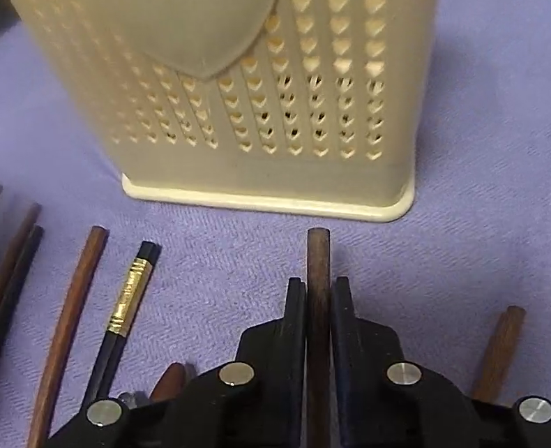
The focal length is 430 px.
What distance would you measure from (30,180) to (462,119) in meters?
0.233

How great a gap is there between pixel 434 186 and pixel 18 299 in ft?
0.640

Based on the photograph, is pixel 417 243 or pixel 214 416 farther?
pixel 417 243

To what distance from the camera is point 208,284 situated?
16.5 centimetres

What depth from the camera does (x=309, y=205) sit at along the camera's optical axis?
0.560ft

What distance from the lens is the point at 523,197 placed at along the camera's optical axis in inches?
6.32

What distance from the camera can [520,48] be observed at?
0.689 feet

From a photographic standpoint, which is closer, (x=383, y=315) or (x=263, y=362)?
(x=263, y=362)

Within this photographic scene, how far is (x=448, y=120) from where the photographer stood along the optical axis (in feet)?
0.622

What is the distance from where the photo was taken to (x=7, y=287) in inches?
7.03

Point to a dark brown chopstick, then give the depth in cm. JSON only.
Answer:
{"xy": [317, 256], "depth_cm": 14.6}

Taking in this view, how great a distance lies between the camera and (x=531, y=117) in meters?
0.182

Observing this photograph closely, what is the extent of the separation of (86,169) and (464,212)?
0.604 ft

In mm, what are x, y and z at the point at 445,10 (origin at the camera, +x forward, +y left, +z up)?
(240, -110, 139)

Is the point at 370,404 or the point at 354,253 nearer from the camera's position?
the point at 370,404

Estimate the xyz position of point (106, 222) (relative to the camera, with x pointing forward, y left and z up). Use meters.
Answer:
(0.190, 0.079, -0.001)

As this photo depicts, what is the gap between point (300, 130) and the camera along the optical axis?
13.6 centimetres

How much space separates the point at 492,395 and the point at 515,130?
0.126 m
